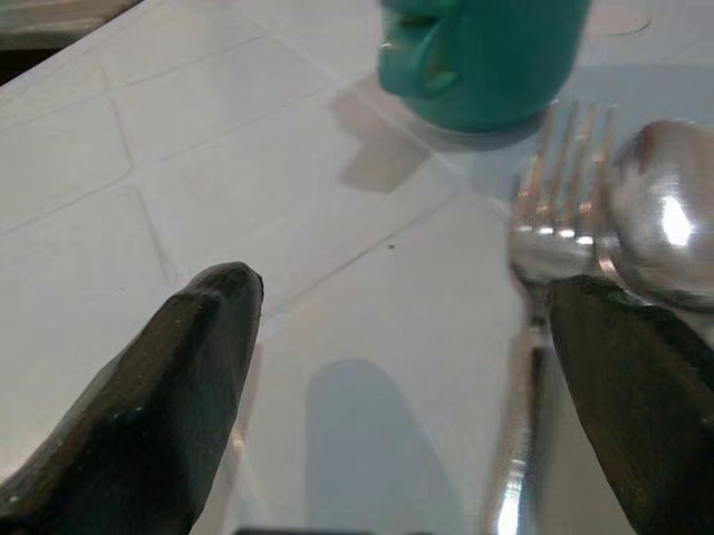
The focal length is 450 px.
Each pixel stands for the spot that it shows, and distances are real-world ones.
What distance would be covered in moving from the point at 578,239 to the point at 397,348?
0.060 meters

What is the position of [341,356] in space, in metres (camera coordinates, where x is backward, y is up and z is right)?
(-0.118, -0.024, -0.004)

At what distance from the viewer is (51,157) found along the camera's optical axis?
199 millimetres

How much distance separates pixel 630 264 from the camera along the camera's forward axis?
115 mm

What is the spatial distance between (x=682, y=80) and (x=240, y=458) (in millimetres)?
225

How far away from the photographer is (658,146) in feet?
0.407

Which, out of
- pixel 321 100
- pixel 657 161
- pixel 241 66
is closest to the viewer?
pixel 657 161

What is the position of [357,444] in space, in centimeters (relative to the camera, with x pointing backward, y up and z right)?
(-10.2, -4.1, 0.0)

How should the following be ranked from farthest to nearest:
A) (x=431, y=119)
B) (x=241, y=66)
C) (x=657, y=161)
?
(x=241, y=66), (x=431, y=119), (x=657, y=161)

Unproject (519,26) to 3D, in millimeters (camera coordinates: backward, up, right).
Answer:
(-126, 67, 46)

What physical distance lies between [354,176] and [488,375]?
9.0cm

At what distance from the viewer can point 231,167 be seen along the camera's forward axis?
180mm

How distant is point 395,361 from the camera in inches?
4.53

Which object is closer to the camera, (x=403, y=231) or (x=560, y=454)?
(x=560, y=454)

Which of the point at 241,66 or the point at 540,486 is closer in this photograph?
the point at 540,486

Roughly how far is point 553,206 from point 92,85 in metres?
0.250

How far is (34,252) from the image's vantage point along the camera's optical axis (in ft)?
0.517

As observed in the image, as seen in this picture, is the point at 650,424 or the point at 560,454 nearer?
the point at 650,424

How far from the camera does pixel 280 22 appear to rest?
11.21 inches

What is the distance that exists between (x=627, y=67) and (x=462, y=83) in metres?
0.116

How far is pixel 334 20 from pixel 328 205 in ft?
0.579

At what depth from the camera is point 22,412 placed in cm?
11.6

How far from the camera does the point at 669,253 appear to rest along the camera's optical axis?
110 mm
